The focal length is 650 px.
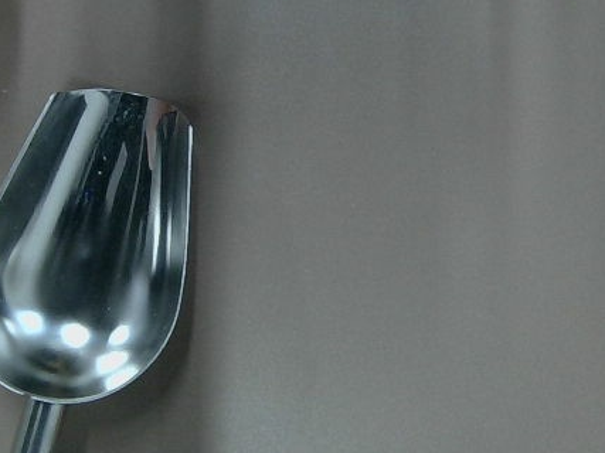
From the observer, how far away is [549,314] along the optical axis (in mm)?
304

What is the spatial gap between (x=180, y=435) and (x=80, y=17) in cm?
20.2

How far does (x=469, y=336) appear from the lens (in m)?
0.30

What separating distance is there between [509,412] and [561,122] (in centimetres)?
13.4

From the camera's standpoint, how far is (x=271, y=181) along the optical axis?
30.4 cm

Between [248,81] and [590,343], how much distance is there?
0.643ft

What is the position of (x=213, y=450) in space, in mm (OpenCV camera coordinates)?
(-41, 104, 306)

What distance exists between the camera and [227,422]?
30.6cm

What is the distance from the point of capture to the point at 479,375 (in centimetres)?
30.5

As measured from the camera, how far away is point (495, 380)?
30.5 centimetres

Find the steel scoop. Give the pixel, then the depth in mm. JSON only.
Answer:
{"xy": [82, 275], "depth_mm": 273}

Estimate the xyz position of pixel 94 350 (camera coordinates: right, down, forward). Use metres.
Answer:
(-0.088, 0.052, 0.274)

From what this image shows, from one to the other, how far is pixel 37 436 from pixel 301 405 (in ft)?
0.38

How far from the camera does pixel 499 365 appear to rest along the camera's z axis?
1.001 feet

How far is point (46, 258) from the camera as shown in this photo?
10.70 inches
